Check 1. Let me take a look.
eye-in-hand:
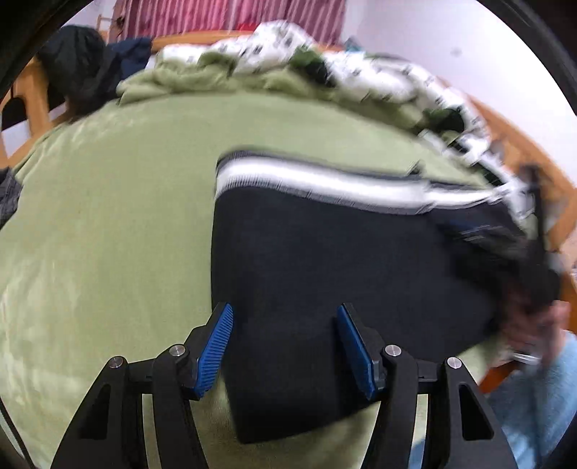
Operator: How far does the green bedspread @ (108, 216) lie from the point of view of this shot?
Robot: 18.2 cm
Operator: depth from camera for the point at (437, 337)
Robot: 13.9 cm
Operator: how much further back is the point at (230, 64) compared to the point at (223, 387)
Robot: 42.4 cm
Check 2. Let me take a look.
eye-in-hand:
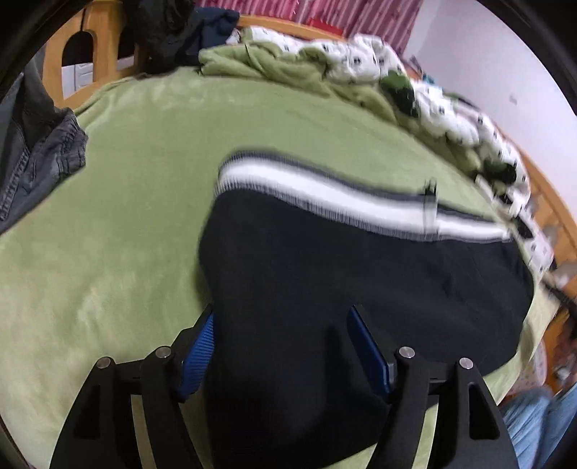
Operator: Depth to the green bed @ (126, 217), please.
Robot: 16.6 cm
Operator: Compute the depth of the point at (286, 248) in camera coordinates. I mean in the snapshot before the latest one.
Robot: 16.0 cm
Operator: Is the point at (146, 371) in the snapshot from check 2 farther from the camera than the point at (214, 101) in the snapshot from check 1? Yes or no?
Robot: no
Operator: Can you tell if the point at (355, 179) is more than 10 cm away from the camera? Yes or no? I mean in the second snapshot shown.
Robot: yes
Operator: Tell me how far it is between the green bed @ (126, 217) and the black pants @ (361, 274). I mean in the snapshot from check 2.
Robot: 21.0 cm
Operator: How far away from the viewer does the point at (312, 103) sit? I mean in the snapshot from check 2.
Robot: 50.0 cm
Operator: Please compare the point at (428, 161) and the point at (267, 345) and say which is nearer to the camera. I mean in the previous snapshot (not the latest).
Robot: the point at (267, 345)
